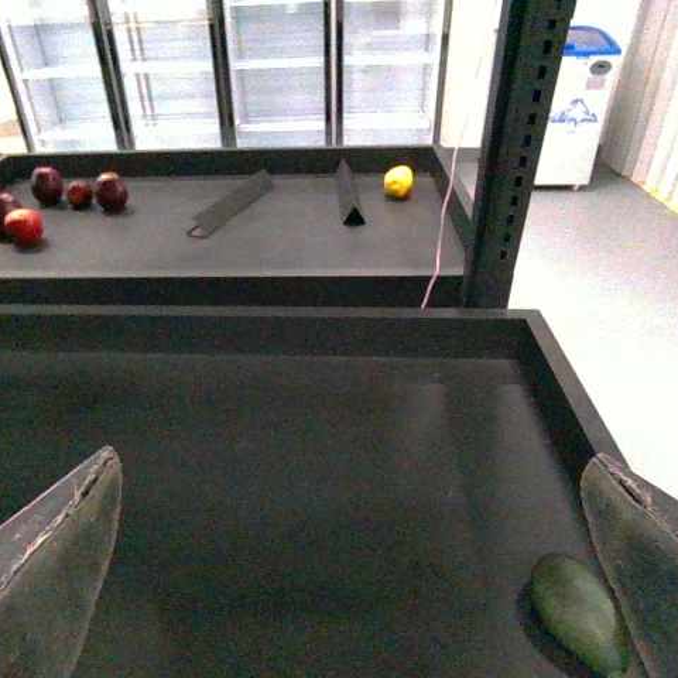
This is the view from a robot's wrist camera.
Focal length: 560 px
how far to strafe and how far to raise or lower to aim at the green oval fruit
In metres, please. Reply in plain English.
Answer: The gripper is lined up with the green oval fruit once it moves 0.209 m to the right and 0.337 m down.
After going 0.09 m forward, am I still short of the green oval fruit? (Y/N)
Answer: Y.
